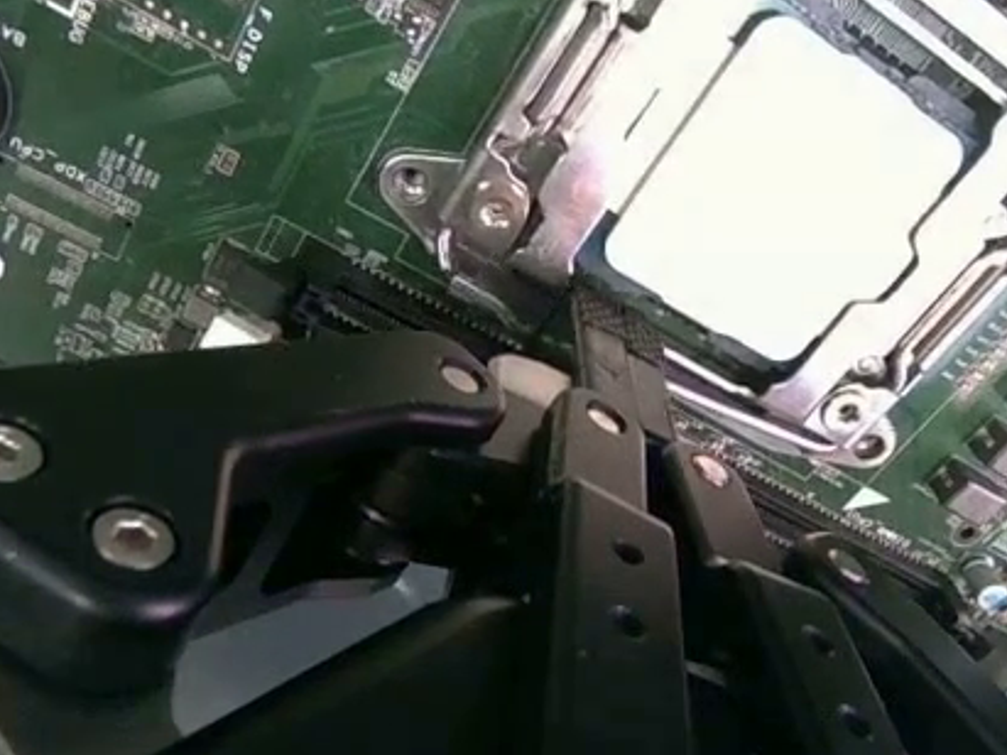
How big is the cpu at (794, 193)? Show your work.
True span ≈ 4.4 cm
Edges: (699, 322), (880, 77)
Span in the image = √((880 - 699)² + (322 - 77)²) = 305 px
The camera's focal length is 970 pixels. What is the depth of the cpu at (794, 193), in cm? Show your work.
Depth = focal length · true span / span in the image = 970 · 4.4 / 305 = 14.0 cm
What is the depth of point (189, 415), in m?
0.088
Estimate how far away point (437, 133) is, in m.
0.146
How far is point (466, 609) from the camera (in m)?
0.089
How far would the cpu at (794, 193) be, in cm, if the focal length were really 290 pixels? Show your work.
Depth = focal length · true span / span in the image = 290 · 4.4 / 305 = 4.2 cm
